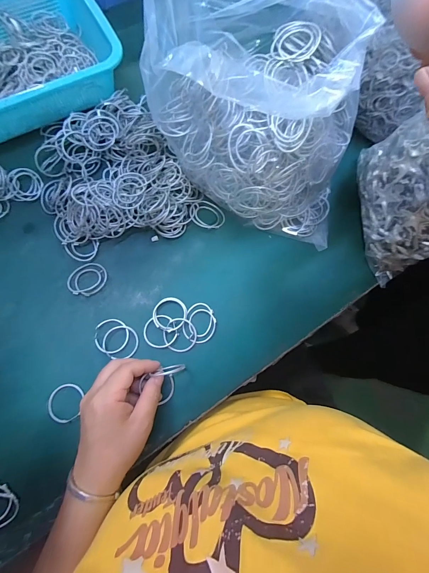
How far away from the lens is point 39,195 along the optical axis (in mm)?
378

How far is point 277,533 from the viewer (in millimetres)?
161

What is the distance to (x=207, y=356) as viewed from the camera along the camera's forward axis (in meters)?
0.35

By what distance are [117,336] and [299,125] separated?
30.2 centimetres

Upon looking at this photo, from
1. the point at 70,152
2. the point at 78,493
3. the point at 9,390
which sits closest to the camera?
the point at 78,493

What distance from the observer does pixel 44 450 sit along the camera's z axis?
0.31 m

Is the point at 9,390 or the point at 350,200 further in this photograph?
the point at 350,200

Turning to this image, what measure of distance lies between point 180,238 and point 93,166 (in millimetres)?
156

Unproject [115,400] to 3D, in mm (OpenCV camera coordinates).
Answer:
(-92, 106, 263)

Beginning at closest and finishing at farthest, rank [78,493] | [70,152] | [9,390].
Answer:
[78,493], [9,390], [70,152]

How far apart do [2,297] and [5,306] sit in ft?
0.04

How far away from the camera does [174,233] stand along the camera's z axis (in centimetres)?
37.2

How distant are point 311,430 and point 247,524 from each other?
83 mm

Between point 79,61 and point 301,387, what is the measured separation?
22.47 inches

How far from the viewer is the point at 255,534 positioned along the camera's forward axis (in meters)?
0.16

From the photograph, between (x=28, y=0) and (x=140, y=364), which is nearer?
(x=140, y=364)

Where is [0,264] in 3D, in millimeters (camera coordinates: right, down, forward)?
(-268, -27, 352)

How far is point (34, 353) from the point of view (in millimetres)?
334

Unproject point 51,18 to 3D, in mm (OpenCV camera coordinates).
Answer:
(-229, -376, 397)

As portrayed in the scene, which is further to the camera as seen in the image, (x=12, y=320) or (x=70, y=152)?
(x=70, y=152)

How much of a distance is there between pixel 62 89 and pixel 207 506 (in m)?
0.49

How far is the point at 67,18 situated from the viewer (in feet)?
1.33

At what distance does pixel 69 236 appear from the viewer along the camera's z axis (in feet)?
1.18
